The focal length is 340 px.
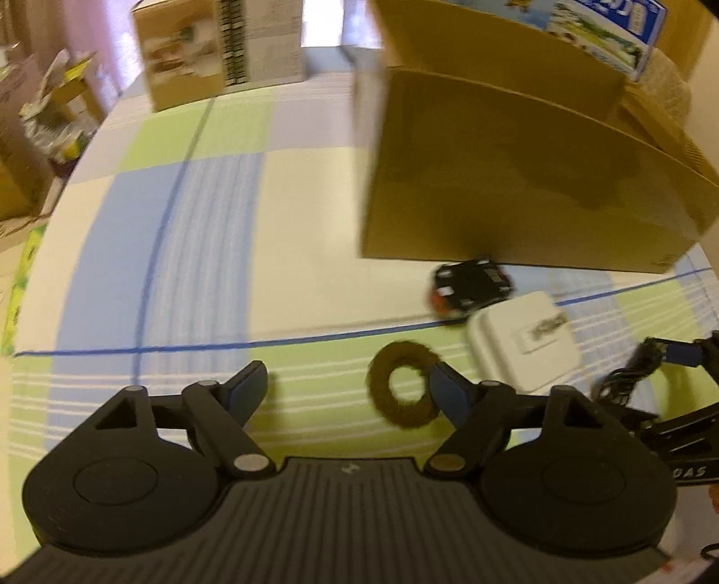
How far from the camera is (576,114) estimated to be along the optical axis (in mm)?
111

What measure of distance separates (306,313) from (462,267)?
0.313ft

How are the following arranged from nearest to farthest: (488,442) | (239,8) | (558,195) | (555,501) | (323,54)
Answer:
(555,501) < (488,442) < (558,195) < (239,8) < (323,54)

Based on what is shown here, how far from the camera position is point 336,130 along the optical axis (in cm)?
28.5

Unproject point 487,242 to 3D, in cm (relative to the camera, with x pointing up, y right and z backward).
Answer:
(2.7, 8.6, -19.7)

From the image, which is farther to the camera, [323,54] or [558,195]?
[323,54]

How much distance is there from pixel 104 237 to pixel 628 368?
393mm

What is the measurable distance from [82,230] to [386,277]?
244 mm

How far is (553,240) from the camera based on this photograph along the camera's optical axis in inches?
7.61

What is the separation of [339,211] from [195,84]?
0.772 feet

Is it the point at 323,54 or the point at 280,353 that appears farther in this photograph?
the point at 323,54

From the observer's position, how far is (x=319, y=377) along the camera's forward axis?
0.173 m

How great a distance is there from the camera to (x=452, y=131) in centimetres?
12.8

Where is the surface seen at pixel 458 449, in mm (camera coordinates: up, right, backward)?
(-36, 24, -65)

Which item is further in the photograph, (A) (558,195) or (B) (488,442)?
(A) (558,195)

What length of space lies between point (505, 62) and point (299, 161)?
23.9 cm

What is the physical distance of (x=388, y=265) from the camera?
213 millimetres

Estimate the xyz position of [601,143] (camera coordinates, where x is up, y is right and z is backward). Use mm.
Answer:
(71, 125, -121)

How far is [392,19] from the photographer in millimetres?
233

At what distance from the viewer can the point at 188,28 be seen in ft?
0.742

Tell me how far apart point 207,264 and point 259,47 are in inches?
9.79

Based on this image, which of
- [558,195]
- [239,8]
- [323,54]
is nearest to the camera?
[558,195]

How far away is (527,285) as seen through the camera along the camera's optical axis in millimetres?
214
